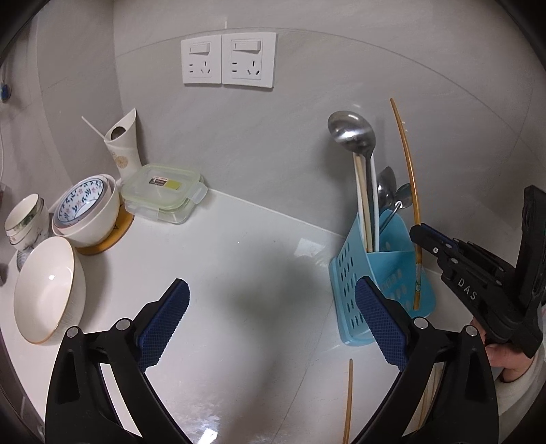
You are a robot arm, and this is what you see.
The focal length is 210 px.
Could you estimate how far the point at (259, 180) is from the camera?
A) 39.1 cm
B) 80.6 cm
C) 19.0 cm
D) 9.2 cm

A

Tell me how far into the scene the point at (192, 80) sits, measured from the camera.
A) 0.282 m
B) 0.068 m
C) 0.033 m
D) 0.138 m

A

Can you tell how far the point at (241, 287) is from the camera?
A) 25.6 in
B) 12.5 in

B

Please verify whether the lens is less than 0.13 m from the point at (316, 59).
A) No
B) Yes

A

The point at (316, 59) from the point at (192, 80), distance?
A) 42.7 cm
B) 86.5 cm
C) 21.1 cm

C

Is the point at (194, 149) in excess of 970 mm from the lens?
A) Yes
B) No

B

